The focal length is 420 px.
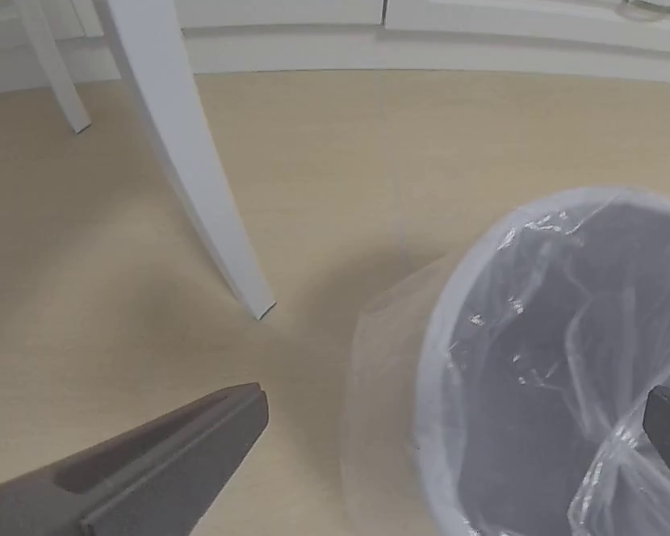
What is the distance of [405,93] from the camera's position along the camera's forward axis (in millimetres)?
554

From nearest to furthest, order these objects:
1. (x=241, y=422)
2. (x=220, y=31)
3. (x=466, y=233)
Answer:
(x=241, y=422) → (x=466, y=233) → (x=220, y=31)

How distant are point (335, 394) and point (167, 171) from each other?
250mm

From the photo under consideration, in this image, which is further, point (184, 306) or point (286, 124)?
point (286, 124)

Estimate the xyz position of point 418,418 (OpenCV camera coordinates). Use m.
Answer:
(0.029, 0.057, 0.155)

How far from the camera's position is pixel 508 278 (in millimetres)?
191

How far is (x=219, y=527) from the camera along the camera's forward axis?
1.135 ft

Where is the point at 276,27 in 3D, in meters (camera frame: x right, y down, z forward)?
(-0.091, -0.308, 0.504)

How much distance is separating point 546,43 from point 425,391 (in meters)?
0.588

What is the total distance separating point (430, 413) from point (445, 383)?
0.54 inches

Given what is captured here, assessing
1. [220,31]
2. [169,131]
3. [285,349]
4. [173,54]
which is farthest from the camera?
[220,31]

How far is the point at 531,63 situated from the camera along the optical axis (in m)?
0.551

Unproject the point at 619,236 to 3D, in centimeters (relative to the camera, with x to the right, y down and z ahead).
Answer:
(15.4, -1.3, 19.5)

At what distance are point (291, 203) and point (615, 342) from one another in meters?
0.359

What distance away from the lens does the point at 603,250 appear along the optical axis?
0.656ft

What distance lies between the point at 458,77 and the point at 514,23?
0.122 meters

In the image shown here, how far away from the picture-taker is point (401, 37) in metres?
0.517

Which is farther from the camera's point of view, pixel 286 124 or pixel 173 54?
pixel 286 124

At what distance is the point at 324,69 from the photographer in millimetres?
573

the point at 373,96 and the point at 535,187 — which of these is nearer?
the point at 535,187

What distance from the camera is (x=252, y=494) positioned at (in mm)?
357

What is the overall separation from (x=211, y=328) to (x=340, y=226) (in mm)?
170

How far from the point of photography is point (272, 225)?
0.469 meters
